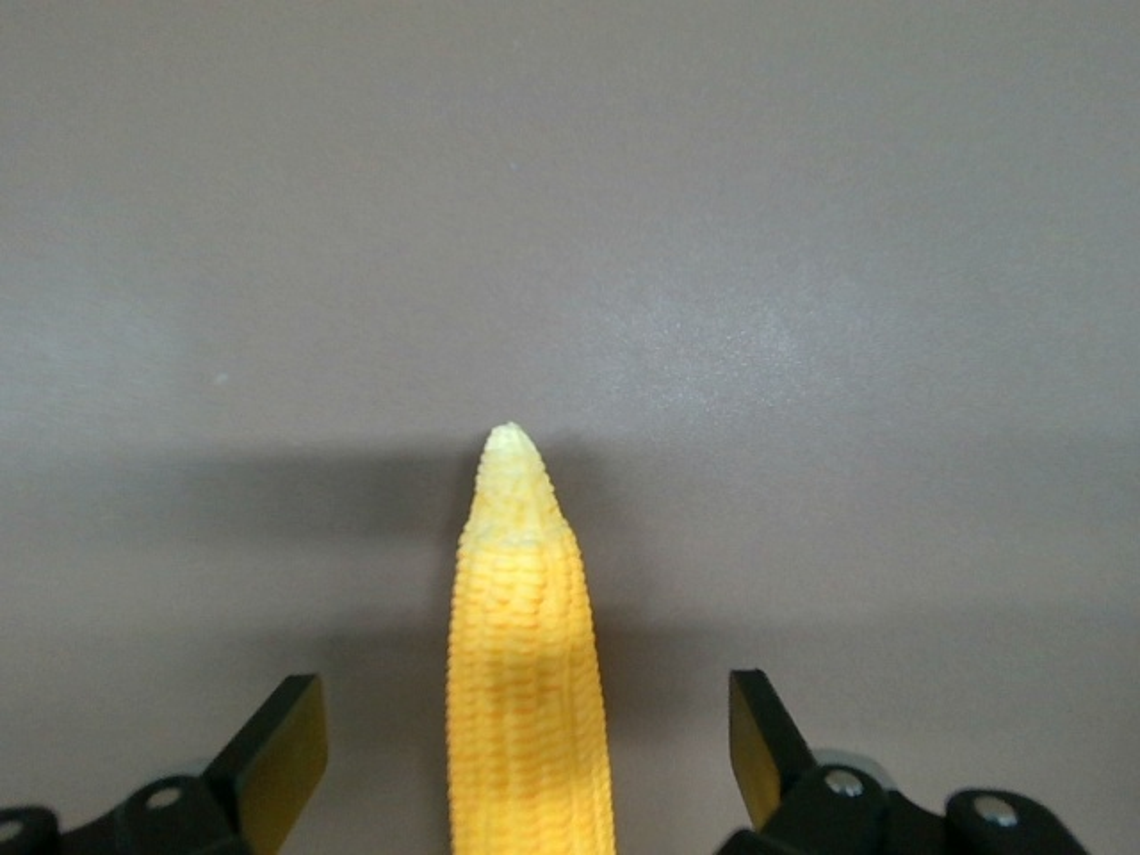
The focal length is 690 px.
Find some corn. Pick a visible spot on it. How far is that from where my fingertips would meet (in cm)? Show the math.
Where the fingertips would meet: pixel (529, 681), depth ≈ 16.4 cm
Corn: pixel (528, 756), depth ≈ 18.3 cm
Forward = object depth - fingertip depth = 18.3 - 16.4 = 1.9 cm
Right of the fingertips ≈ -0.2 cm
Down from the fingertips ≈ 2.7 cm
Straight-line distance = √(forward² + right² + down²) = √(1.9² + (-0.2)² + 2.7²) = 3.3 cm
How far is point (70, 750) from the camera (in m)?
0.23
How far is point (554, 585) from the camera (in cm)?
18.9
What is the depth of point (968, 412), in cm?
22.4
